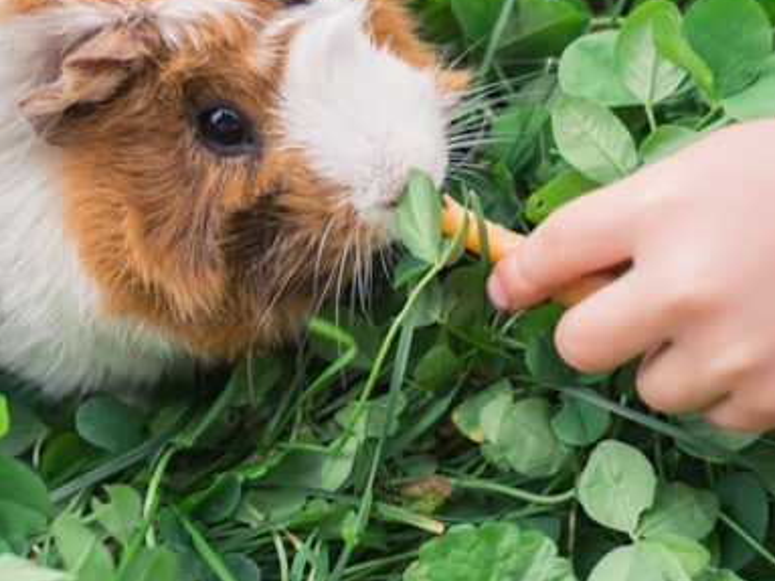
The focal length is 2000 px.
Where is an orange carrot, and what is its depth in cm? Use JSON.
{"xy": [506, 245], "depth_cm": 42.2}
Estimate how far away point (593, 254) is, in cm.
38.2
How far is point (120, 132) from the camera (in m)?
0.417
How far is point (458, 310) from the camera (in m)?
0.430
